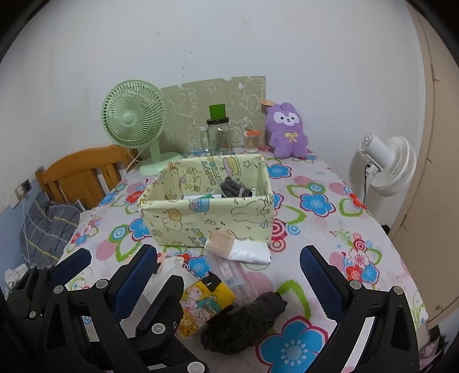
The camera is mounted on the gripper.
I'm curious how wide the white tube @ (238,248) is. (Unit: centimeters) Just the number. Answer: 3.1
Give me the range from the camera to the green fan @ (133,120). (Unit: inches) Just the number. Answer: 16.2
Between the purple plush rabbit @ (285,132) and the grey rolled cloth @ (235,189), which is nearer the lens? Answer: grey rolled cloth
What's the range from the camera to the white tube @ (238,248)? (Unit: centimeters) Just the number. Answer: 23.9
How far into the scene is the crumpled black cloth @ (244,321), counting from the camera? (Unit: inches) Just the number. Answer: 5.6
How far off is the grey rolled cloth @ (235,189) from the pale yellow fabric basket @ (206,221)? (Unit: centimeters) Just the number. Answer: 11.0
